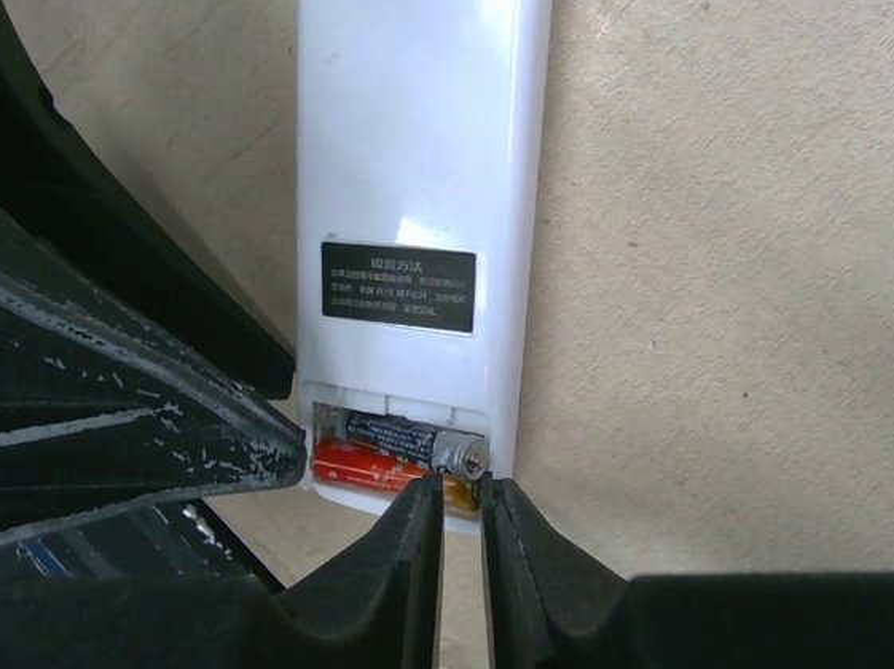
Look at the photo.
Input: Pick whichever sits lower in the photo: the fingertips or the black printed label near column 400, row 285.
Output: In the photo, the fingertips appear lower than the black printed label near column 400, row 285.
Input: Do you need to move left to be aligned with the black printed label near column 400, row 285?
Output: yes
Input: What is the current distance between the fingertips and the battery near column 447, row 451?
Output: Around 0.7 cm to the battery near column 447, row 451.
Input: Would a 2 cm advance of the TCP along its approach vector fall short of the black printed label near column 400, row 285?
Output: yes
